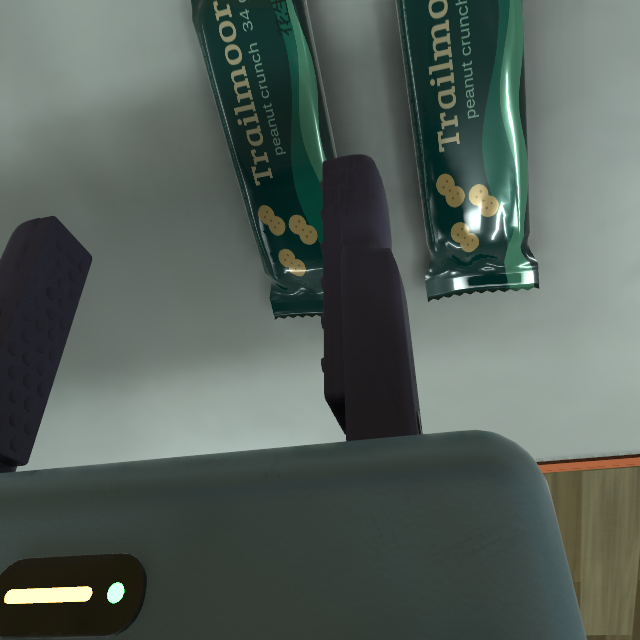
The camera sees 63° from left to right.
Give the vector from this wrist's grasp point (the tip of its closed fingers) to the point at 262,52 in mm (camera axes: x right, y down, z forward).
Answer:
(-16, -38, 15)

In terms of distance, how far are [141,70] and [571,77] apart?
118 millimetres

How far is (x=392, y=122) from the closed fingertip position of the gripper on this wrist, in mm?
46

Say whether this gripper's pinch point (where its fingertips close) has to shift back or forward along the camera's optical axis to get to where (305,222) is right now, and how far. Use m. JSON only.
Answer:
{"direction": "forward", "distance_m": 0.035}

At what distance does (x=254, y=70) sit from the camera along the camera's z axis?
5.23 inches

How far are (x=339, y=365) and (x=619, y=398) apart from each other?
14.5cm

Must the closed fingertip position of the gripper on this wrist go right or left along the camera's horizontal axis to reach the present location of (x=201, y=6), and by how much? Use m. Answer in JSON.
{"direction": "left", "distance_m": 0.031}

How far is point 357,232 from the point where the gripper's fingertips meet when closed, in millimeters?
24

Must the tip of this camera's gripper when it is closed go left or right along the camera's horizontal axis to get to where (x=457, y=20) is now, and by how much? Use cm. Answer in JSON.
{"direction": "right", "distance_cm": 3.1}

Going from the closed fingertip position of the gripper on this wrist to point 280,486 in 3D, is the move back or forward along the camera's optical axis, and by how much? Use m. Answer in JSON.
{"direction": "back", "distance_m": 0.057}

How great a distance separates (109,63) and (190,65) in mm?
24

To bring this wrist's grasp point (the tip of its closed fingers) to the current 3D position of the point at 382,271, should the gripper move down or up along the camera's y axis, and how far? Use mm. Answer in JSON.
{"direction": "down", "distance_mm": 21}

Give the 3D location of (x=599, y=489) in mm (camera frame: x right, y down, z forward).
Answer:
(744, 451, 1386)

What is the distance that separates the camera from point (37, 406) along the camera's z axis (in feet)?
0.36

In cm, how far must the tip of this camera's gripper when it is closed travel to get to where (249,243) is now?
6.0

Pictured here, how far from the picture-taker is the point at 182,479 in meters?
0.06

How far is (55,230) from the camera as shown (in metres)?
0.12

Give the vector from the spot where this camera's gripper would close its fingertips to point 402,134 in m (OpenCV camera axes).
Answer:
(0.022, -0.024, 0.034)

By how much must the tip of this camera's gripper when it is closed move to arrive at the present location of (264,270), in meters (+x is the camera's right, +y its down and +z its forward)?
(-0.019, 0.014, 0.047)

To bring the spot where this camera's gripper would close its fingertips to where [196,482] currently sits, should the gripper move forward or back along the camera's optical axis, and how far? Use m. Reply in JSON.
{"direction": "back", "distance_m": 0.054}
